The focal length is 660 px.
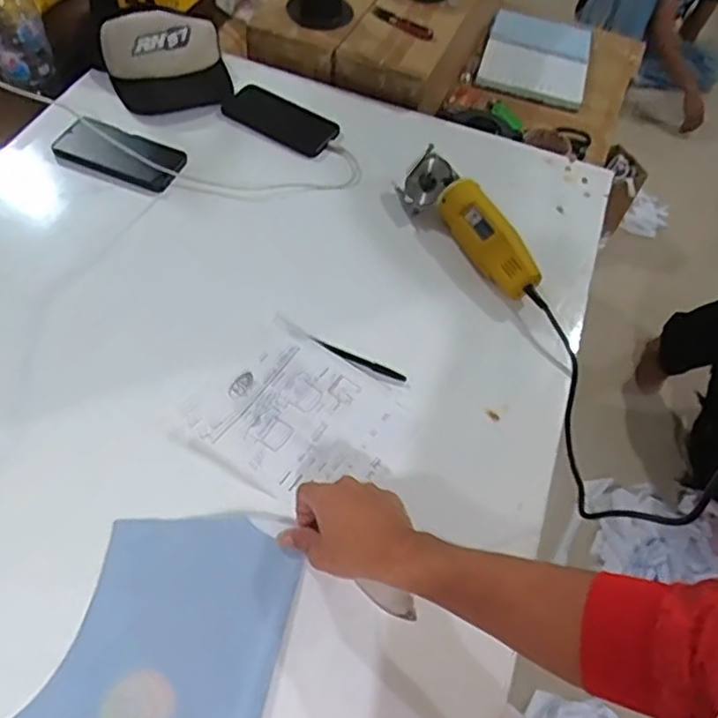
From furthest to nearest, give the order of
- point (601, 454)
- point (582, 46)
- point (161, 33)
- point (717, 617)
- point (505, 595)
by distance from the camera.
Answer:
point (601, 454) > point (582, 46) > point (161, 33) > point (505, 595) > point (717, 617)

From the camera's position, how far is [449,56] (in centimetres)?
115.9

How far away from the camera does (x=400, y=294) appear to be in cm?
79.3

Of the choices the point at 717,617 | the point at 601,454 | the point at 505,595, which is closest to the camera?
the point at 717,617

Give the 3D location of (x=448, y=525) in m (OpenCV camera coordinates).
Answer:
(0.090, 0.167, 0.659)

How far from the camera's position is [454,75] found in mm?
1206

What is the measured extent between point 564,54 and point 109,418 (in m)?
1.157

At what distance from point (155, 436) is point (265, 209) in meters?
0.340

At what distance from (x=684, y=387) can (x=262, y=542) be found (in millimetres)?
1364

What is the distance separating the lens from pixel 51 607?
0.600m

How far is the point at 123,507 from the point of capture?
0.641m

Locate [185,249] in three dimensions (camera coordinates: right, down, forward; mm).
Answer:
(-217, -138, 822)

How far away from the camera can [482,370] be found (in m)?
0.759

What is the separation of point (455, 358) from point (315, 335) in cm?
16.5

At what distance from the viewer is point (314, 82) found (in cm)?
103.1

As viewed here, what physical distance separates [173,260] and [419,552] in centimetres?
49.2

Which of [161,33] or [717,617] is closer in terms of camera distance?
[717,617]

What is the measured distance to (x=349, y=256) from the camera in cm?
80.7

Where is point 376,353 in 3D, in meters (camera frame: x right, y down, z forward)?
(0.020, -0.007, 0.755)

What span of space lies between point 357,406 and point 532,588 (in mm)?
293

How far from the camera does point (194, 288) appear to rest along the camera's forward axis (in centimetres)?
78.6

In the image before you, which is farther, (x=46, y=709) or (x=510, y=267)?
(x=510, y=267)

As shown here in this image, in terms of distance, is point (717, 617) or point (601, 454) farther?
point (601, 454)
